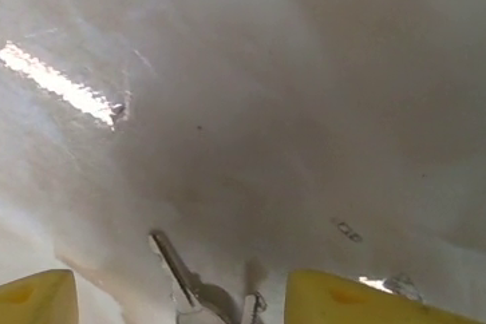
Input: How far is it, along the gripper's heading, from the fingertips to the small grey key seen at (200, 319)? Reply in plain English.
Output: Around 0.013 m to go.
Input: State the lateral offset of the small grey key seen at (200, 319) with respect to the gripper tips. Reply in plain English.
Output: Estimate: 0.004 m to the right.
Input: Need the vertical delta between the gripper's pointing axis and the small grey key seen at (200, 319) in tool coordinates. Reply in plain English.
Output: Just 0.021 m down.
